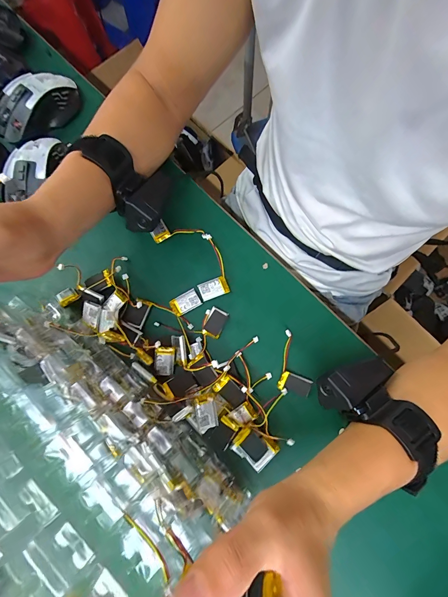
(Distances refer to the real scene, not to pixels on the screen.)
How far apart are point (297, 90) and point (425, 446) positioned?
0.992 ft

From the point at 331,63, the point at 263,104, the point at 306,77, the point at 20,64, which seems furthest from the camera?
the point at 263,104

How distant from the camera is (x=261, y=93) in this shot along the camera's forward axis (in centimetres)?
100.6

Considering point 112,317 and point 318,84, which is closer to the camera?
point 318,84

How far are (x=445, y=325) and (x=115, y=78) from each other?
134.9 cm

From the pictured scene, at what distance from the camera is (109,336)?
282 mm

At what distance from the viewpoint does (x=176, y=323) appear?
32.7 centimetres

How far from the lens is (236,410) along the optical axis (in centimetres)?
30.4

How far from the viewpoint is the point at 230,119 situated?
1.212 m

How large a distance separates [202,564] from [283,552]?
4.2 centimetres

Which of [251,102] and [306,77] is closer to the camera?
[306,77]

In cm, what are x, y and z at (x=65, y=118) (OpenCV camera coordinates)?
(-21.1, -23.9, 39.4)

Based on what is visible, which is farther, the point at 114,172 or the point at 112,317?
the point at 112,317

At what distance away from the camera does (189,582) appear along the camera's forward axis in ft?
0.413

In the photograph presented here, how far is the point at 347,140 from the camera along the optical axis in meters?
0.252

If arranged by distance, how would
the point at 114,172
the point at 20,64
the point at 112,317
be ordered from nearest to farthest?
1. the point at 114,172
2. the point at 112,317
3. the point at 20,64

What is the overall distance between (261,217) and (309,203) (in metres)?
0.104

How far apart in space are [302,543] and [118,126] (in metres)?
0.381

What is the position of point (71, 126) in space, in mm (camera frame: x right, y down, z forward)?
(-206, -232, 399)

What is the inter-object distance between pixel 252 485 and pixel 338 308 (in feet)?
0.962

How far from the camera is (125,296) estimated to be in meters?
0.330

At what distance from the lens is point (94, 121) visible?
0.301m

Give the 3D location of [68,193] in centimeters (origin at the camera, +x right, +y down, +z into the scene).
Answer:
(-12.6, -8.5, 24.0)
